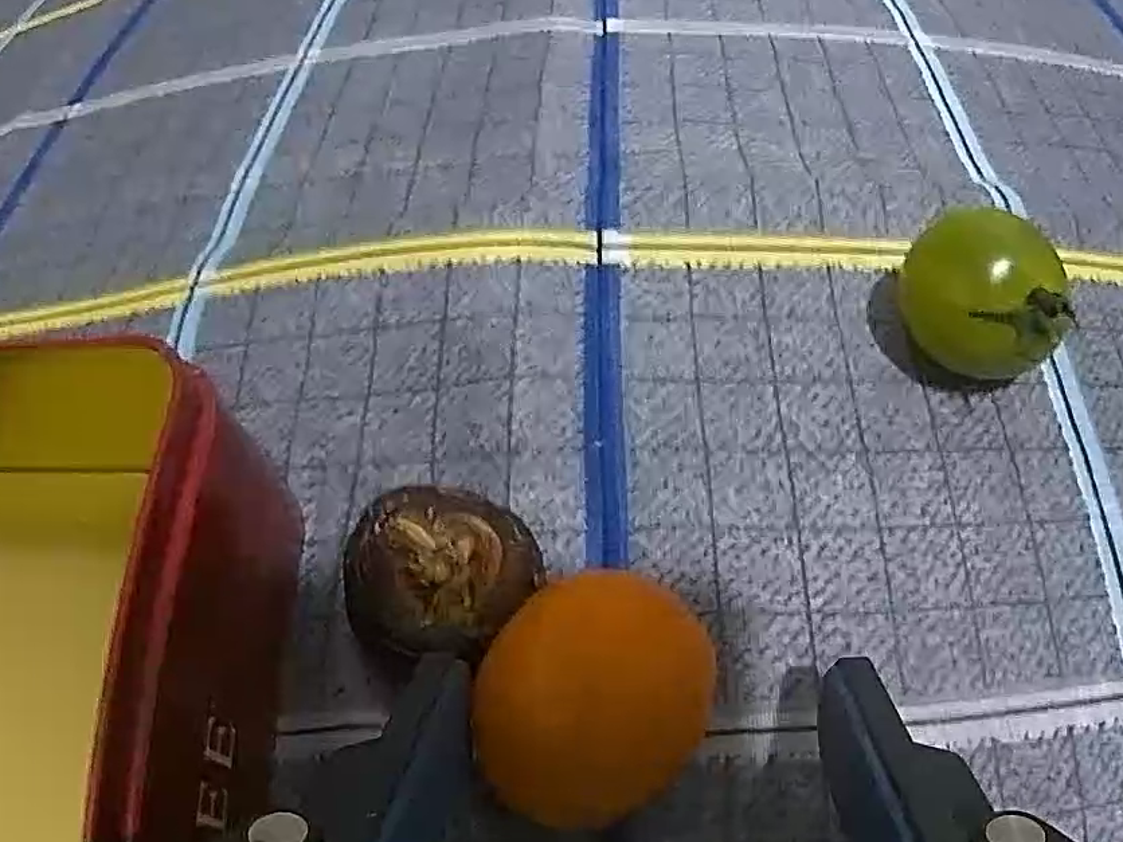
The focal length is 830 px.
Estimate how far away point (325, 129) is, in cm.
21.9
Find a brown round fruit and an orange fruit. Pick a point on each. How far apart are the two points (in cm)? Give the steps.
Brown round fruit: at (442, 571), depth ≈ 12.8 cm
Orange fruit: at (594, 698), depth ≈ 10.9 cm
Difference across the image ≈ 2.9 cm
Depth difference = 12.8 − 10.9 = 1.9 cm
Total distance = √(difference across the image² + depth difference²) = √(2.9² + 1.9²) = 3.5 cm
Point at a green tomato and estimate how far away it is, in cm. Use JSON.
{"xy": [983, 292], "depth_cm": 14.7}
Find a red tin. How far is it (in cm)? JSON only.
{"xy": [198, 625], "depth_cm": 10.8}
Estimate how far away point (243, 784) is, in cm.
11.8
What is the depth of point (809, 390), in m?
0.170
